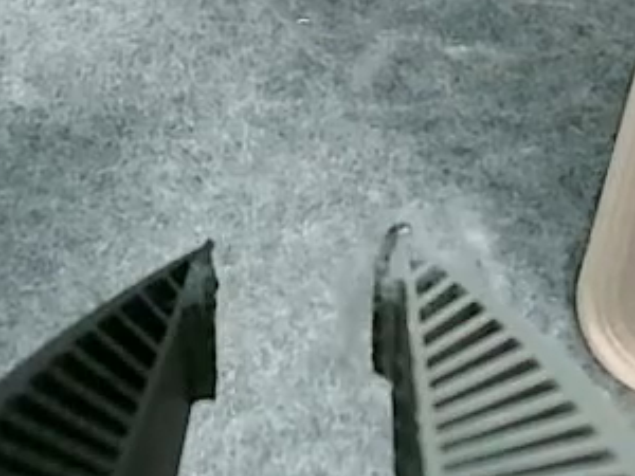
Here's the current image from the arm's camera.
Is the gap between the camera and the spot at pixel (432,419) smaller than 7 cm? no
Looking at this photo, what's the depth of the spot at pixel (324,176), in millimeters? 207 mm
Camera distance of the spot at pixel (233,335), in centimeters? 20.0 cm
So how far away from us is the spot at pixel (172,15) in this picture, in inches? 8.4 in
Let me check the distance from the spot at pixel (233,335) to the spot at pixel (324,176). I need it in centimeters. 3.9 cm
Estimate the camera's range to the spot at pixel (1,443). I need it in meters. 0.094 m
